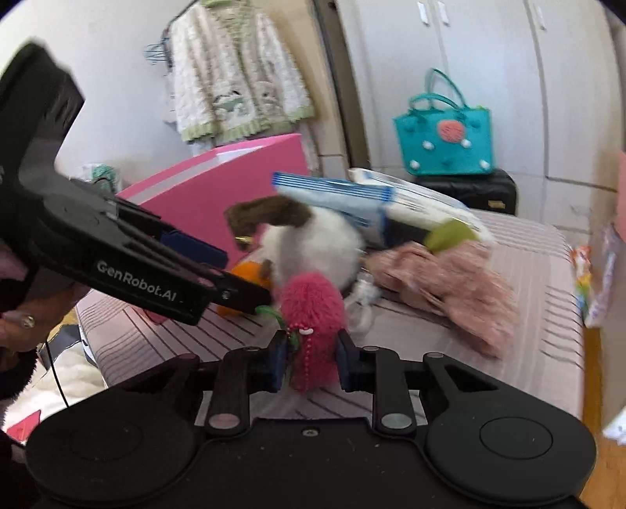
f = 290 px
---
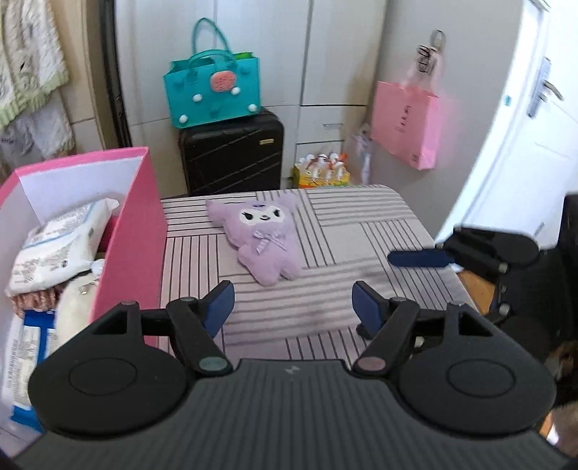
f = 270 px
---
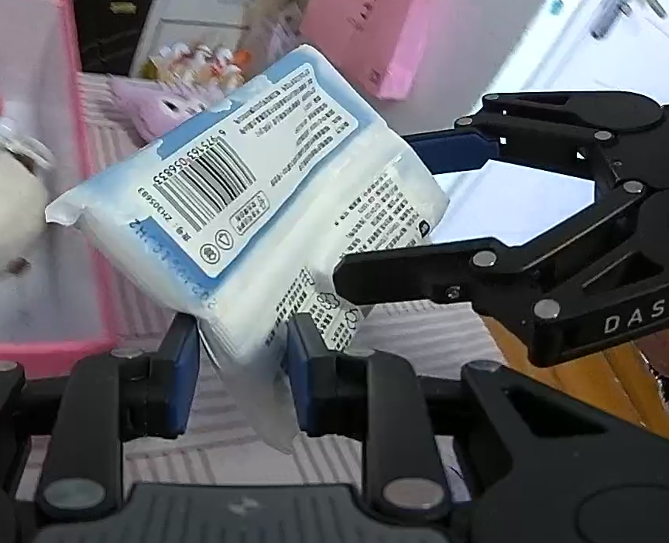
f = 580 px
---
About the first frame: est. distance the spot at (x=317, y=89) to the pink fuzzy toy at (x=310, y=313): 51 inches
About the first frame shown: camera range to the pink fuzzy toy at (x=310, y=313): 5 inches
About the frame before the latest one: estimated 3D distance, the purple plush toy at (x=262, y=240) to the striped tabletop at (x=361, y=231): 5 inches
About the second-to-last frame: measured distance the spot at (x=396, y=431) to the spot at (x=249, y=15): 41 inches
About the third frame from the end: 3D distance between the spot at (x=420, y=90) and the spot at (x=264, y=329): 40 inches
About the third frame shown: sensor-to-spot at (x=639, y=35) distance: 41 inches
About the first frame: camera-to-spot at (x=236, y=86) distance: 36 inches
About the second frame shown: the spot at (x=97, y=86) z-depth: 31 inches
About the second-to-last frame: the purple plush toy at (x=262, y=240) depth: 10 inches
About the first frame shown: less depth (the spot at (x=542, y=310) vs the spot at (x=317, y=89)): The spot at (x=542, y=310)
